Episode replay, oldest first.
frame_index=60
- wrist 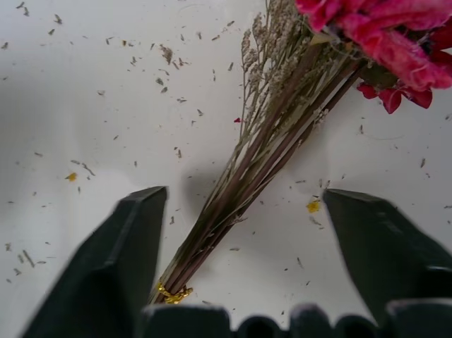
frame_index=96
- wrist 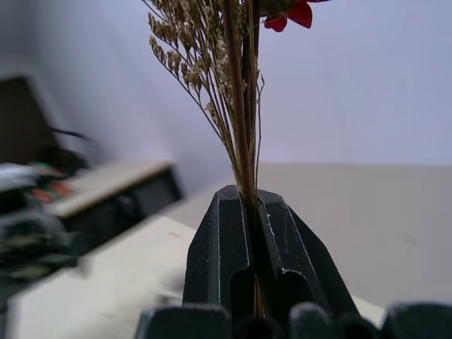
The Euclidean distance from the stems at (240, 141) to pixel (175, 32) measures 5 cm.
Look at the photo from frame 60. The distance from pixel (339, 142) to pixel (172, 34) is 8 cm.
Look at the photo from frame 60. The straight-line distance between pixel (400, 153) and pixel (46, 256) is 15 cm.
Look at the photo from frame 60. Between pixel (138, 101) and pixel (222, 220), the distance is 6 cm.
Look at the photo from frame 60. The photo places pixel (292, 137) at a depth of 9 cm.
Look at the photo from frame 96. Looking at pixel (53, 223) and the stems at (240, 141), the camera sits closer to the stems at (240, 141).
